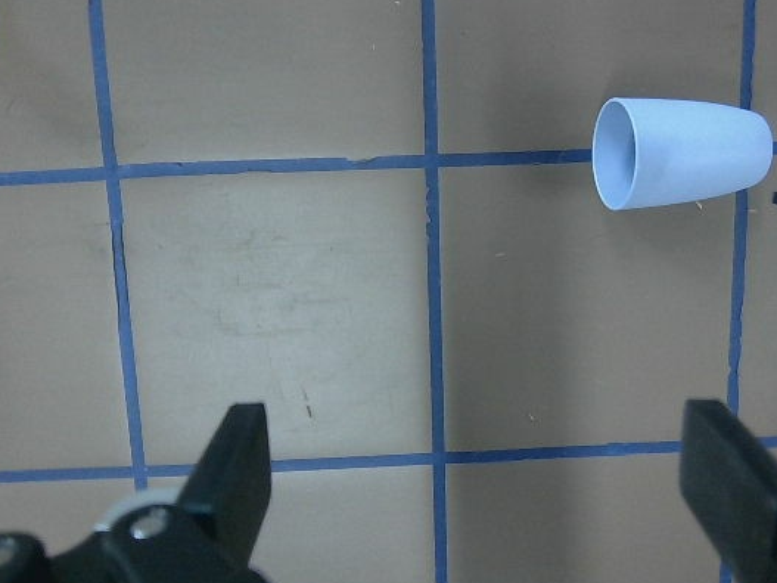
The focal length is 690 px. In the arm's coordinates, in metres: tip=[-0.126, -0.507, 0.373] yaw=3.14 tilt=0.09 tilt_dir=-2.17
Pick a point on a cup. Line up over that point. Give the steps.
Cup: at (664, 151)
Where the gripper would land: (425, 238)
Error right in the picture ≈ 0.153 m
Error up in the picture ≈ 0.062 m
Picture right, in the arm's axes = (cos(yaw), sin(yaw)) = (cos(3.14), sin(3.14)) = (-1.000, 0.002)
Picture up, in the arm's axes = (-sin(yaw), cos(yaw)) = (-0.002, -1.000)
Move = error right × picture right + error up × picture up = 0.153 × (-1.000, 0.002) + 0.062 × (-0.002, -1.000) = (-0.153, -0.062) m
New position = tip + move = (-0.126, -0.507) + (-0.153, -0.062) = (-0.279, -0.569) m
Distance to move = √((-0.153)² + (-0.062)²) = 0.165 m
Lined up to begin with (within 0.02 m)? 0.165 ≥ 0.02, so no
